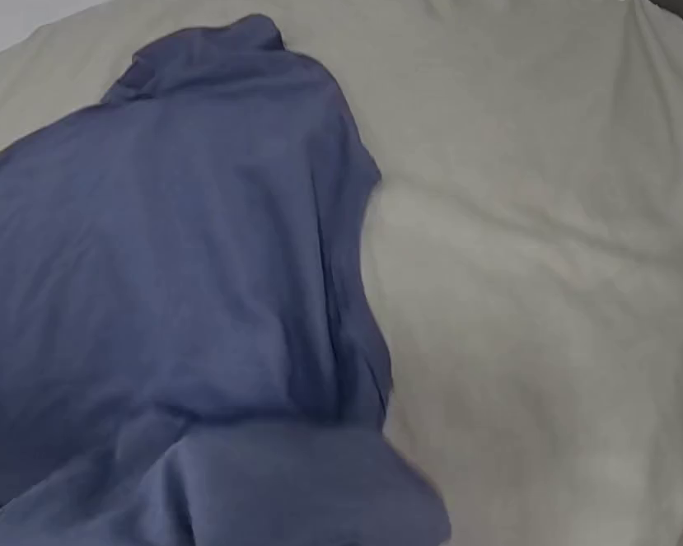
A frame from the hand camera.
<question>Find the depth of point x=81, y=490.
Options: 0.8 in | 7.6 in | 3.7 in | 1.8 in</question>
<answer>7.6 in</answer>
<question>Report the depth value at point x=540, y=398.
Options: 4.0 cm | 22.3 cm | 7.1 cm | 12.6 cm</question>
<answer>22.3 cm</answer>
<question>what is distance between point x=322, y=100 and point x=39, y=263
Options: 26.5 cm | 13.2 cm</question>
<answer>26.5 cm</answer>
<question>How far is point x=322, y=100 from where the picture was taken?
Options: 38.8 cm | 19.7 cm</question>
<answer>38.8 cm</answer>
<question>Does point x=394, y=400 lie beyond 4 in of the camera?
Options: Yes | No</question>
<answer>Yes</answer>
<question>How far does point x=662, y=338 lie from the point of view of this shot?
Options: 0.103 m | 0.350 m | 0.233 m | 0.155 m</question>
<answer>0.233 m</answer>
